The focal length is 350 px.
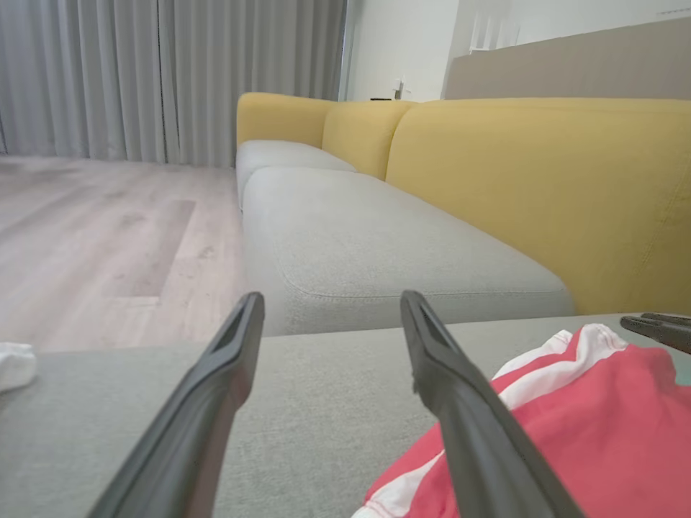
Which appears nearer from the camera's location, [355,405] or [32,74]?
[355,405]

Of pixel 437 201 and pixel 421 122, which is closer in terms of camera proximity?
pixel 437 201

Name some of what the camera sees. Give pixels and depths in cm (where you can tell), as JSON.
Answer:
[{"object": "garment", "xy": [625, 431]}, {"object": "yellow backrest", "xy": [576, 194], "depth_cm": 71.3}, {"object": "wooden floor", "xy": [50, 244], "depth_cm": 128.9}, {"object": "grey sofa seat", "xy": [359, 244], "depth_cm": 63.0}]

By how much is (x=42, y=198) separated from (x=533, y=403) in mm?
2357

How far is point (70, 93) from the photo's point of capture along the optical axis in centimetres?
271.2

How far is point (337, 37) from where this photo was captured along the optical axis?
322.2 cm

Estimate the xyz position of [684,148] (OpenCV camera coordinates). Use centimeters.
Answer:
(53.9, -17.6, 56.5)

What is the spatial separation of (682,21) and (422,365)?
46.93 inches

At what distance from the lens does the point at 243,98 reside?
2515 millimetres

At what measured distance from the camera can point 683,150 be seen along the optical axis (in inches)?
22.22

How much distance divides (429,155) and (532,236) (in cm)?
55.1

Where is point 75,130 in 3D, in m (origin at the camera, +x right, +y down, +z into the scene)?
(-2.240, -1.074, 2.816)

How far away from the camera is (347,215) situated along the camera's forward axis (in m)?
0.783

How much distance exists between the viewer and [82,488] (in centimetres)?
16.5

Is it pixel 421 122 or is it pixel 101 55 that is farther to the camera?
pixel 101 55

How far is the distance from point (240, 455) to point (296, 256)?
41.0cm

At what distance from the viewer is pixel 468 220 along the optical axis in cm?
102.1

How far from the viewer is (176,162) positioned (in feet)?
10.349
